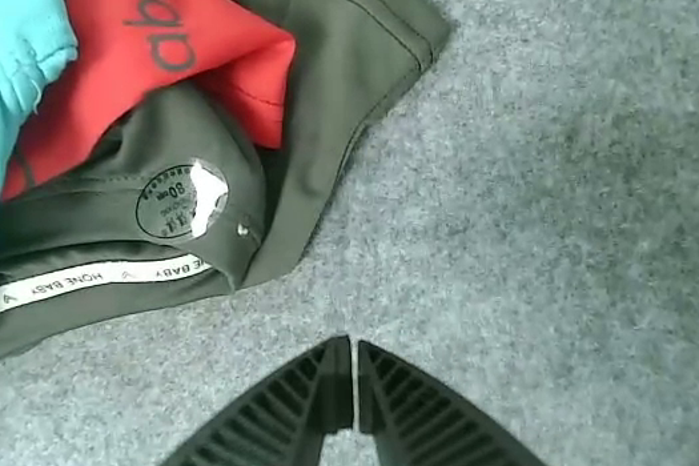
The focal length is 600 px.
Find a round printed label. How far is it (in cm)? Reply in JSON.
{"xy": [177, 204], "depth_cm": 19.8}
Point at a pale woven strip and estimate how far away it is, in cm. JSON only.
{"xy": [84, 282], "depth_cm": 20.5}
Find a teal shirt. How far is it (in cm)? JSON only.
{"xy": [3, 39], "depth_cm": 15.5}
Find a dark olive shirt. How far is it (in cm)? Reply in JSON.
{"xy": [310, 91], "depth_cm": 22.0}
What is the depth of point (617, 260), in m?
0.220
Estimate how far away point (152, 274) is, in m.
0.205
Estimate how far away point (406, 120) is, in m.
0.226
